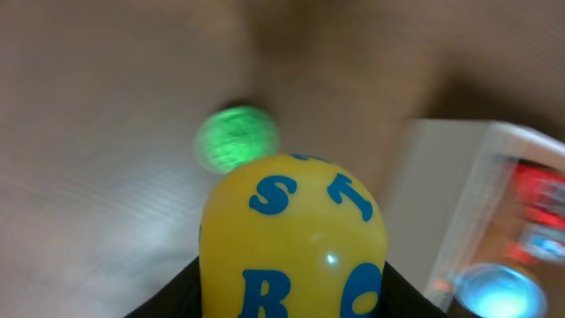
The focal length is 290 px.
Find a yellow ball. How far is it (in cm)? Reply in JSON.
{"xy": [293, 234], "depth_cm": 6.4}
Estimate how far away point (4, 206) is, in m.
0.226
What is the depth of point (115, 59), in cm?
22.5
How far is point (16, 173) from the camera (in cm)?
22.4
